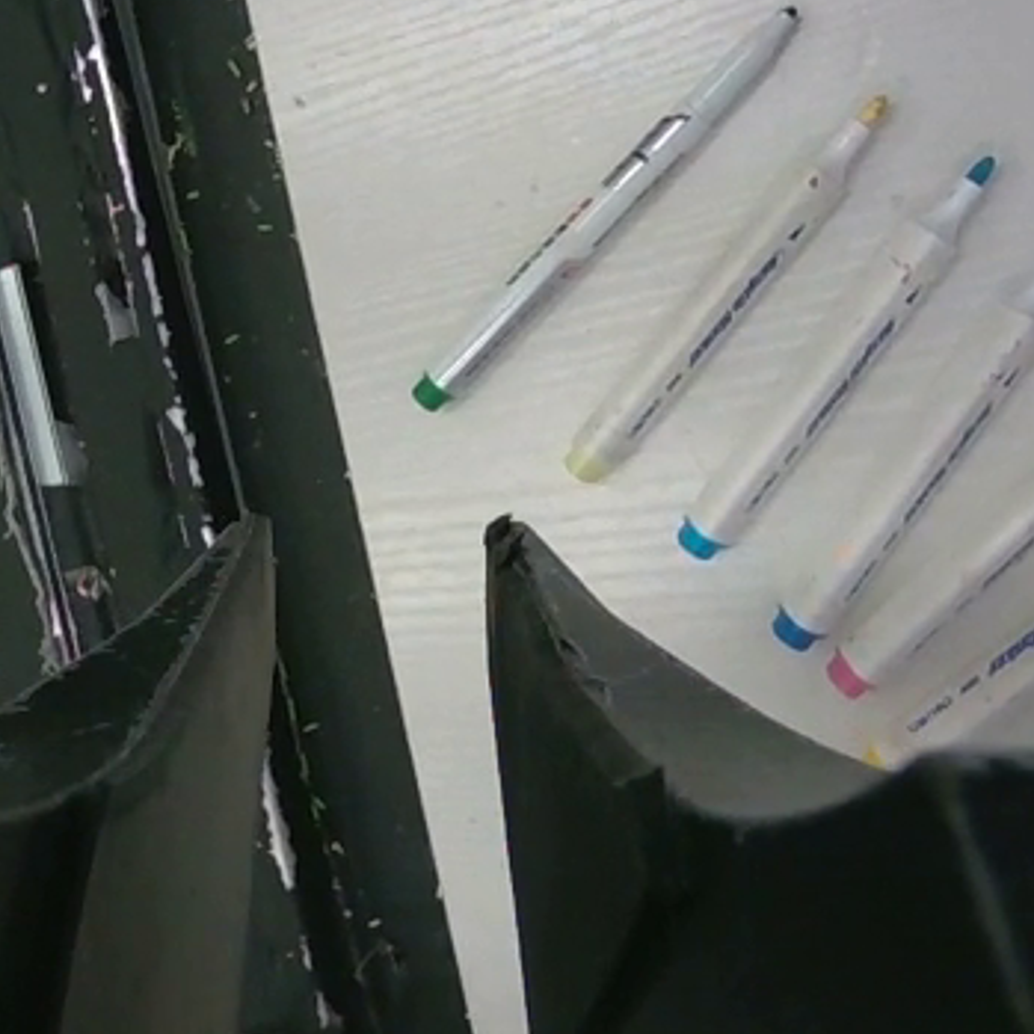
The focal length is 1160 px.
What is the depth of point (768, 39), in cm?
26.4
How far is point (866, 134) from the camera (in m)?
0.259
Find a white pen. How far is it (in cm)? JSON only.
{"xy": [561, 256], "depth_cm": 28.7}
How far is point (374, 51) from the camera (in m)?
0.306
